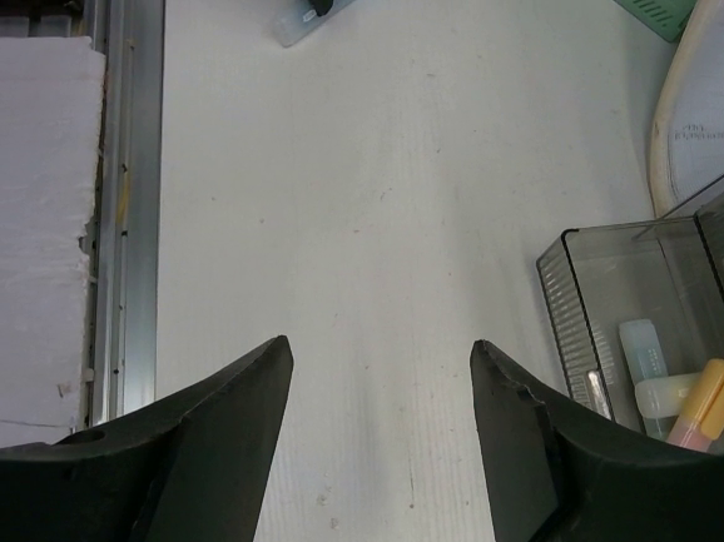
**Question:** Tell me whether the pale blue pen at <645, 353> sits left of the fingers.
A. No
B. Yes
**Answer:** A

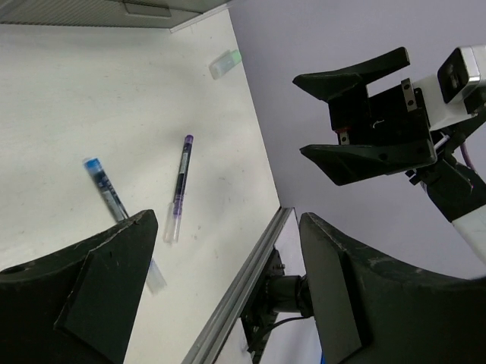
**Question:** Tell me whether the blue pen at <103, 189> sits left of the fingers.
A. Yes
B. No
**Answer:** A

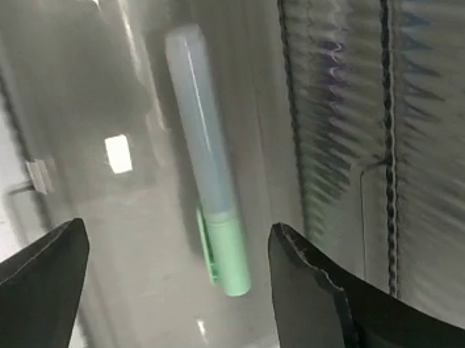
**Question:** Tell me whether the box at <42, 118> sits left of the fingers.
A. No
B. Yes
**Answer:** B

